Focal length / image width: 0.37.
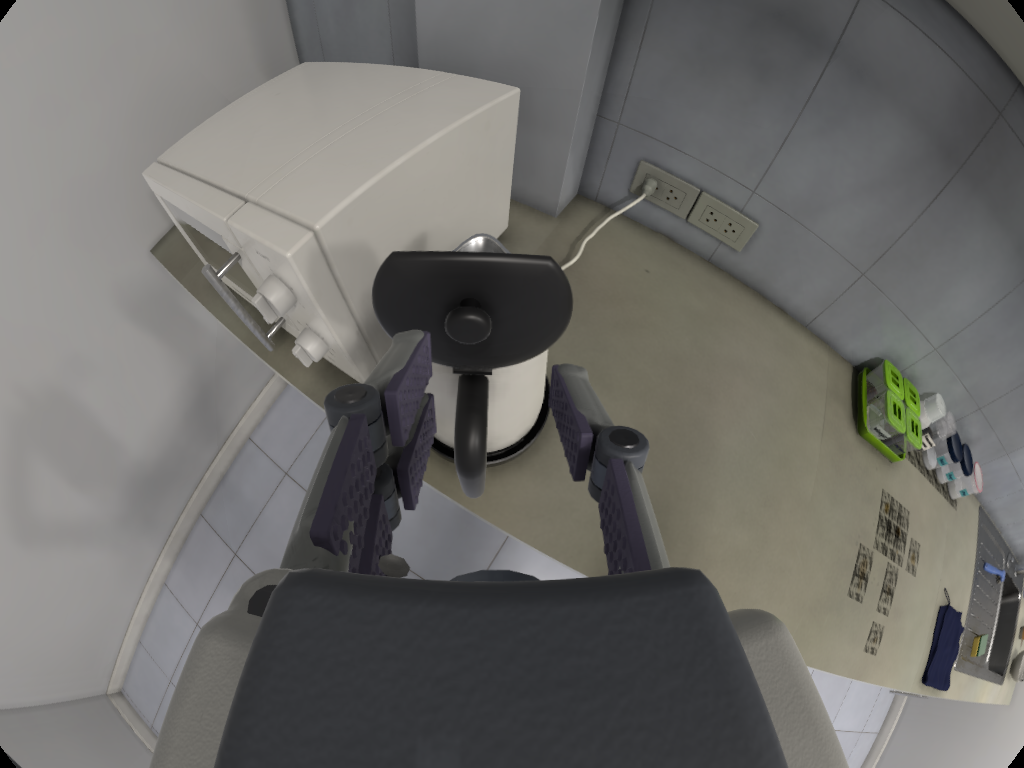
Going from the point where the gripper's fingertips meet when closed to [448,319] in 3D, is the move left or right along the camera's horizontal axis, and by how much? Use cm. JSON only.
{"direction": "left", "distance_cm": 2.5}

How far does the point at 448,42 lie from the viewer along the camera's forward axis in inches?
16.33

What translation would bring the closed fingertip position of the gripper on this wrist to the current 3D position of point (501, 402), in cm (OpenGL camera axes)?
(-0.2, -0.8, -19.4)

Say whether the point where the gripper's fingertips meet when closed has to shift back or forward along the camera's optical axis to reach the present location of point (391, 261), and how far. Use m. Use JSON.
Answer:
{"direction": "forward", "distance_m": 0.047}

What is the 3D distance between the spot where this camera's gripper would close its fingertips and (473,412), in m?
0.133

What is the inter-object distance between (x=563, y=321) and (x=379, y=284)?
0.351ft

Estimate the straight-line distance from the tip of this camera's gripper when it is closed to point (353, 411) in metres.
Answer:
0.057

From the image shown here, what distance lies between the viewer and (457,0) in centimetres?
34.2

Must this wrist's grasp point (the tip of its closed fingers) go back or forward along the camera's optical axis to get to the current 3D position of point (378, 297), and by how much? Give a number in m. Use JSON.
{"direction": "forward", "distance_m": 0.067}

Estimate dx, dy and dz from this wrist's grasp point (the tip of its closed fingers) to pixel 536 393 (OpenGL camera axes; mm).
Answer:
(31, -1, -237)

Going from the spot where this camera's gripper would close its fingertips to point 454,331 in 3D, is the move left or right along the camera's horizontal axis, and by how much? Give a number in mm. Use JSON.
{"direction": "left", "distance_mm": 22}

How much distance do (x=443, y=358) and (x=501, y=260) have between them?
8.8 centimetres

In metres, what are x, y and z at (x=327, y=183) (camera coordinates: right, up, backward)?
(-0.161, 0.175, -0.271)

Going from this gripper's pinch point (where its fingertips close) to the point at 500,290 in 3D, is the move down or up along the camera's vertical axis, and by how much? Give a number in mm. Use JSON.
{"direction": "up", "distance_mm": 57}

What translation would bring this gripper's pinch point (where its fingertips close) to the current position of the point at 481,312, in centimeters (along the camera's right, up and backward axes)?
(-0.8, 4.4, -5.4)

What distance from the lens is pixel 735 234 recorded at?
0.547m

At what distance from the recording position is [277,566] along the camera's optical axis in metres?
1.075

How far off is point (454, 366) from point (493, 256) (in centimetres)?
9.8

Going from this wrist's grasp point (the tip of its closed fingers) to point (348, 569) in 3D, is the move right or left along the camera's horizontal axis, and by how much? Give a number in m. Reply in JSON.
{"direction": "left", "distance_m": 0.022}

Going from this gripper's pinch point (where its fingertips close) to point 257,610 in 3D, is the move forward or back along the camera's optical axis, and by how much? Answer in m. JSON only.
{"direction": "back", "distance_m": 0.097}
